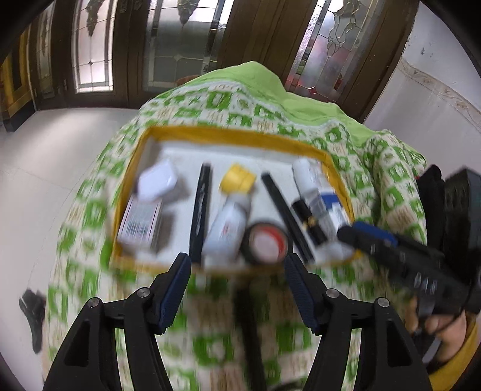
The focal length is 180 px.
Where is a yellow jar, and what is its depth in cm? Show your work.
Pixel: (237, 182)
Opposite edges: (224, 175), (251, 189)
Size in pixels = sqrt((251 - 224)**2 + (189 - 175)**2) = 30 px
True size ~ 3.6 cm
Depth = focal length * true size / size in pixels = 180 * 3.6 / 30 = 21.6 cm
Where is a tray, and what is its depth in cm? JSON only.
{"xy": [228, 135], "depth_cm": 25.5}
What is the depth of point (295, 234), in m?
0.223
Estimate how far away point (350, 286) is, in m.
0.209
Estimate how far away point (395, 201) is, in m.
0.220
